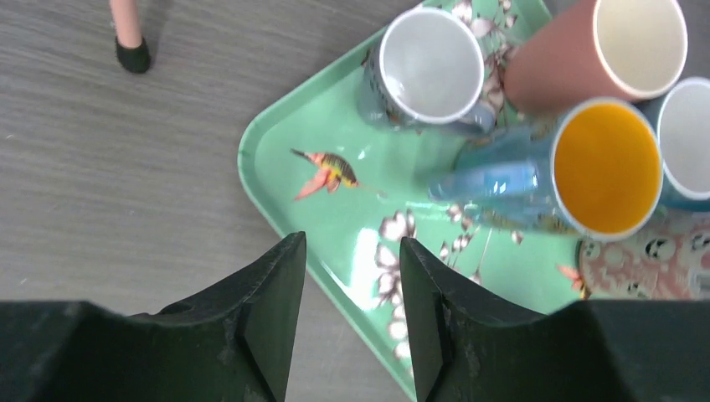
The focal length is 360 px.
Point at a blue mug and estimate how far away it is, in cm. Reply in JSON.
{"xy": [676, 112], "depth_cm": 26.7}
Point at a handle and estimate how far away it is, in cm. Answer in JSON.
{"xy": [496, 180], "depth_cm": 21.0}
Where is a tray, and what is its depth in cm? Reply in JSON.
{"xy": [356, 219], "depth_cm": 29.3}
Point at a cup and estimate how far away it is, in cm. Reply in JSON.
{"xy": [598, 188], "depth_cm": 25.4}
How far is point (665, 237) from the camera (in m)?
0.277
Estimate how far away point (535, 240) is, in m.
0.336
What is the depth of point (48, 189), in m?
0.242
